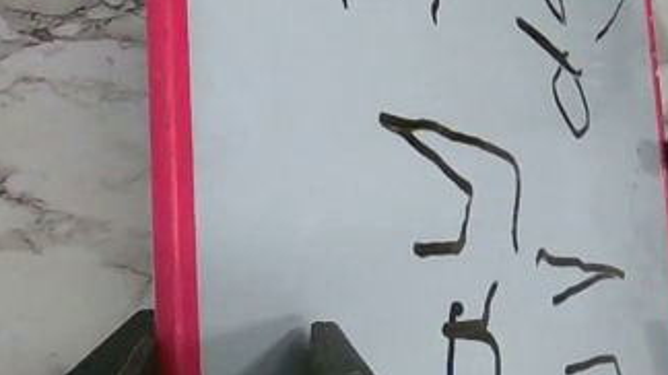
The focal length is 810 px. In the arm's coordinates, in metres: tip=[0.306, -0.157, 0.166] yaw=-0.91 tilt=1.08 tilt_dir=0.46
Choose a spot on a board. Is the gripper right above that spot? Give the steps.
Board: at (409, 118)
Spot straight below the gripper: (230, 342)
Error right in the image ≈ 0.050 m
Error up in the image ≈ 0.054 m
Image right, in the arm's axes = (cos(yaw), sin(yaw)) = (cos(-0.91), sin(-0.91)) = (0.614, -0.790)
Image up, in the arm's axes = (-sin(yaw), cos(yaw)) = (0.790, 0.614)
Move = error right * image right + error up * image up = 0.050 * (0.614, -0.790) + 0.054 * (0.790, 0.614) = (0.073, -0.006) m
Target = tip + move = (0.306, -0.157) + (0.073, -0.006) = (0.379, -0.163) m
Distance to move = sqrt(0.073^2 + (-0.006)^2) = 0.073 m
Lined up (within 0.02 m)? 0.073 >= 0.02, so no
